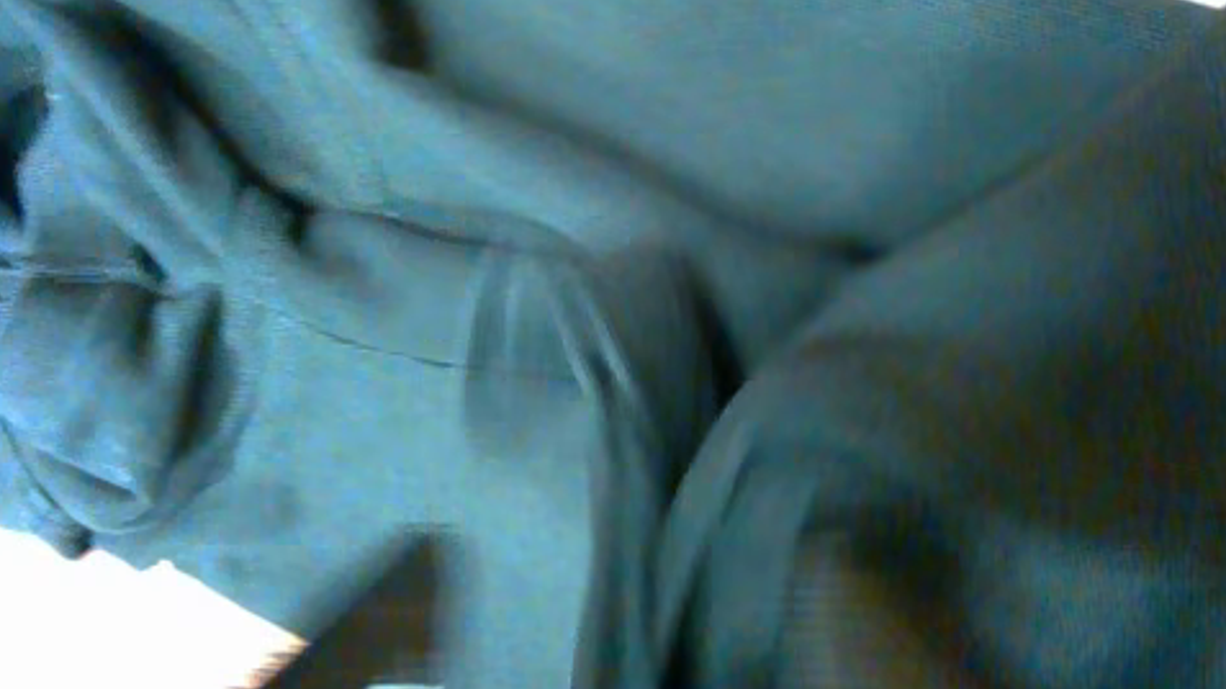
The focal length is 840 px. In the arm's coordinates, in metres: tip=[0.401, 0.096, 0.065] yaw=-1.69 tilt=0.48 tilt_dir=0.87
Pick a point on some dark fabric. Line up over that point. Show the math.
Dark fabric: pixel (574, 206)
Going straight down, the gripper lands at: (718, 453)
Error right in the picture ≈ -0.035 m
Error up in the picture ≈ 0.034 m
Picture right, in the arm's axes = (cos(yaw), sin(yaw)) = (cos(-1.69), sin(-1.69)) = (-0.119, -0.993)
Picture up, in the arm's axes = (-sin(yaw), cos(yaw)) = (0.993, -0.119)
Move = error right · picture right + error up · picture up = -0.035 · (-0.119, -0.993) + 0.034 · (0.993, -0.119) = (0.038, 0.031) m
Target = tip + move = (0.401, 0.096) + (0.038, 0.031) = (0.439, 0.127) m
Length of the move = √(0.038² + 0.031²) = 0.049 m
Lined up before moving (within 0.02 m)? 0.049 ≥ 0.02, so no
